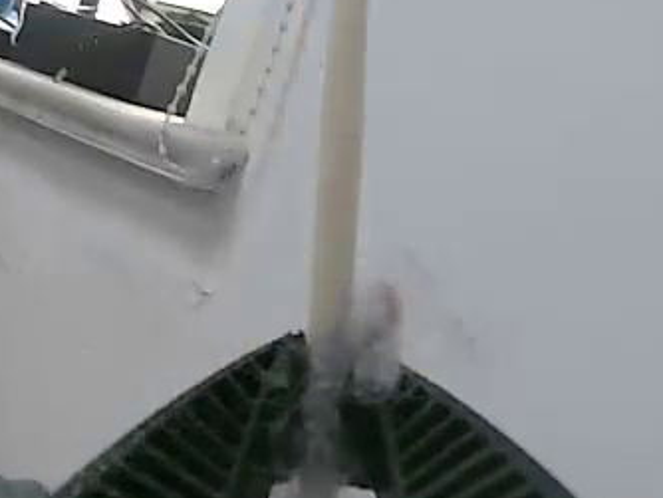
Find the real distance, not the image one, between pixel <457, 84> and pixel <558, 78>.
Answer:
4.4 cm
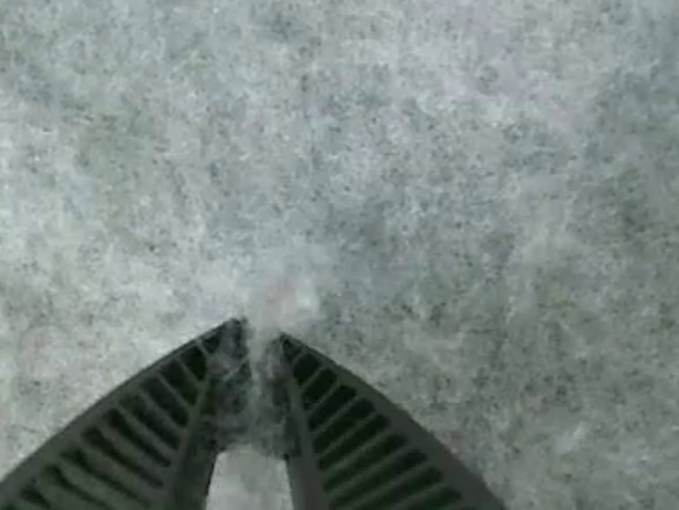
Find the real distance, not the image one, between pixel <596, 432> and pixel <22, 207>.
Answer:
11.0 cm
